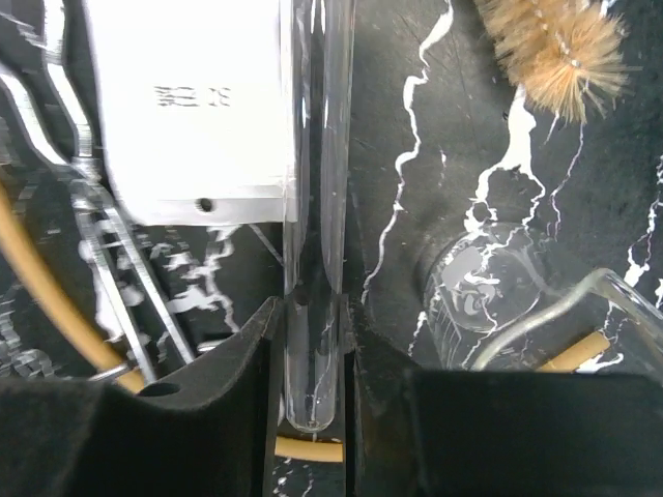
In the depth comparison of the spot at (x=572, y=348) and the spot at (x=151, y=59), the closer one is the spot at (x=151, y=59).
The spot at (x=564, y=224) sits 16 cm from the camera.
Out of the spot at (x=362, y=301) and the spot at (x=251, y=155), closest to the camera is the spot at (x=251, y=155).
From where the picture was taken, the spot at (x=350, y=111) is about 14 cm away.
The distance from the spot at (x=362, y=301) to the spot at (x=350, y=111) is 7 cm.
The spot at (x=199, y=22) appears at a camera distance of 13 cm.
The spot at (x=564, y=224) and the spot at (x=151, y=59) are 15 cm apart.
